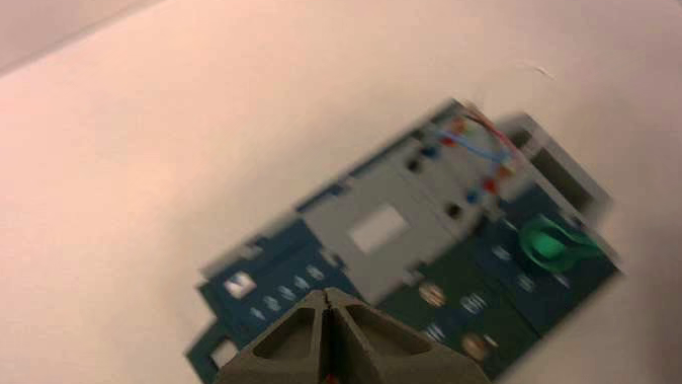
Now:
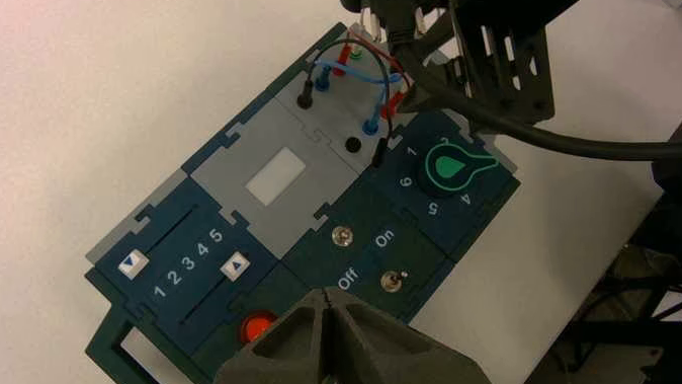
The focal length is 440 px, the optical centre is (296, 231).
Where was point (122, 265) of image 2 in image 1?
[229, 283]
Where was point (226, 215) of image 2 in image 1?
[327, 256]
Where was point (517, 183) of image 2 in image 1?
[621, 276]
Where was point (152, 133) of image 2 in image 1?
[269, 174]
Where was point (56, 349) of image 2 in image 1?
[155, 348]
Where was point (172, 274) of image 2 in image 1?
[273, 300]
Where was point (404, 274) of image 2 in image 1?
[489, 342]
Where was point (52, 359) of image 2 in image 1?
[150, 357]
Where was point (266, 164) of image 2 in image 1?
[371, 217]
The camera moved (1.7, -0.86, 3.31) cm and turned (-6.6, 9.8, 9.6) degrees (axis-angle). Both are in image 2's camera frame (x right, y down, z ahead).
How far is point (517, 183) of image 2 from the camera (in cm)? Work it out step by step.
Match in image 1: (621, 276)
Lens distortion: small
Corrected for the turn = (621, 276) rotated by (6.6, -9.8, -9.6) degrees = (516, 180)
Shift in y = 180 - 183 = -3 px, too small to triangulate
Depth by eye ≈ 38.4 cm
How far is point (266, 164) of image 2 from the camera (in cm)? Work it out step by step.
Match in image 1: (371, 217)
Lens distortion: small
Corrected for the turn = (371, 217) rotated by (6.6, -9.8, -9.6) degrees = (288, 160)
Shift in x = 288 - 266 = 22 px
Pixels from centre = 288 - 296 = -8 px
Depth = (focal length × move right - pixels from centre × move ahead) / shift = (440 × 1.7 - (-8) × 3.31) / 22 = (748 - (-26.48)) / 22 = 774.48 / 22 = 35.2 cm
